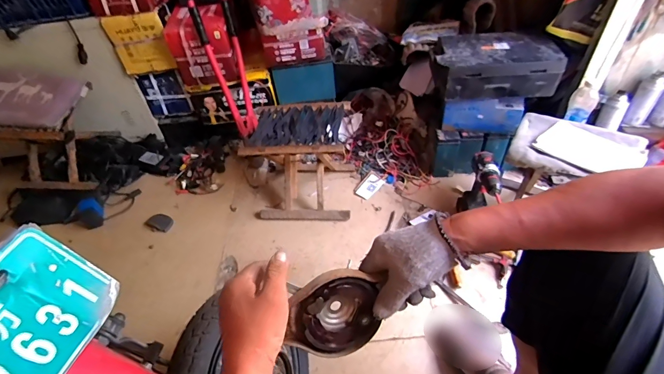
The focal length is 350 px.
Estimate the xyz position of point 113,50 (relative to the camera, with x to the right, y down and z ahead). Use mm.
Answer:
(-751, -471, 1201)

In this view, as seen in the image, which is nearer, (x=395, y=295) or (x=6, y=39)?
(x=395, y=295)

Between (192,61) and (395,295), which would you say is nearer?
(395,295)

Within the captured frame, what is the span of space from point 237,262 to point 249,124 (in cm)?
53.3

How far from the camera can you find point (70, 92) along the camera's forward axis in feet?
3.862

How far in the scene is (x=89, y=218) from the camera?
4.070ft

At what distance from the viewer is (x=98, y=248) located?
1.160m

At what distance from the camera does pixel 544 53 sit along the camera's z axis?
1020 mm

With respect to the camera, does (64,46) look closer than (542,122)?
No

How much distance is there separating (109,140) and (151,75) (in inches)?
12.64

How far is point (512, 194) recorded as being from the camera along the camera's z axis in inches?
46.76

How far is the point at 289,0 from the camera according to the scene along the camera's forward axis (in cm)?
104.7

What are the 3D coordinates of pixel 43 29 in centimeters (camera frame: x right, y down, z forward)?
(-94.5, -51.7, 114.4)

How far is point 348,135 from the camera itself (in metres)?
1.422

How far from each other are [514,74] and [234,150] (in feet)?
3.433

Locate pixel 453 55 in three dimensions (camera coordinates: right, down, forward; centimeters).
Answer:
(36.8, -39.7, 105.3)

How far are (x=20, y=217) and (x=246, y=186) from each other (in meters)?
0.842

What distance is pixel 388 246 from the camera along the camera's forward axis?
433 millimetres

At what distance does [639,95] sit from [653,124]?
4.60 inches

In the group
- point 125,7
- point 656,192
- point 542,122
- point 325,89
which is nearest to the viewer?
point 656,192

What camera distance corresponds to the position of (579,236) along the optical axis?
0.373m

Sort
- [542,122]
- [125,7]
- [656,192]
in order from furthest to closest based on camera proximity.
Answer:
[125,7] > [542,122] > [656,192]

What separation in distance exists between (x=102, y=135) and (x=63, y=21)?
1.381 ft
